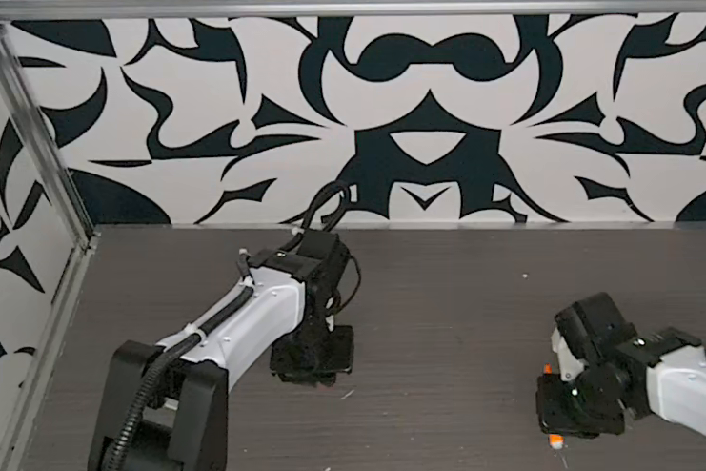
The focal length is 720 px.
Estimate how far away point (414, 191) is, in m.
1.222
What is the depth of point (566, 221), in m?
1.269
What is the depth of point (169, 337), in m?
0.597
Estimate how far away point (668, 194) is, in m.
1.236
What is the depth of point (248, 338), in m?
0.639
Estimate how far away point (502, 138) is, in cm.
114.8
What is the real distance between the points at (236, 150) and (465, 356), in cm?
48.6
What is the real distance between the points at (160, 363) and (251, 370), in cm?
9.7
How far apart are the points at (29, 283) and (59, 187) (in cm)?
16.4
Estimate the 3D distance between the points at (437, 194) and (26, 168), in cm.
65.5
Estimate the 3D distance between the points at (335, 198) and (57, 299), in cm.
49.4
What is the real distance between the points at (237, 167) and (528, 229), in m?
0.512
